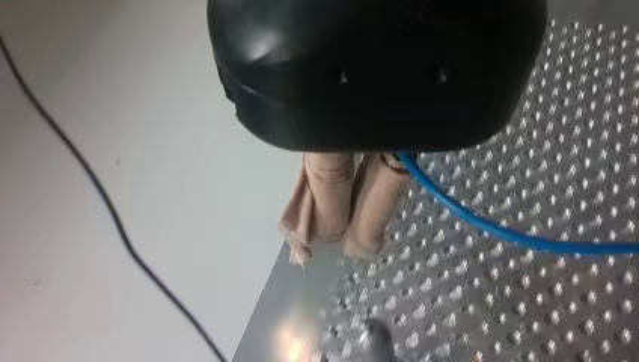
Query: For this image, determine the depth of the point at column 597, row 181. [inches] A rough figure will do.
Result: 13
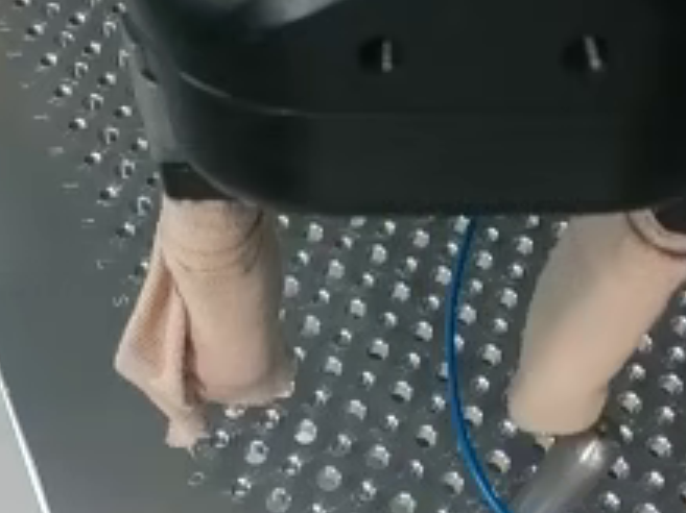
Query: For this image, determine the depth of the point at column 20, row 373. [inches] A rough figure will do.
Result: 14
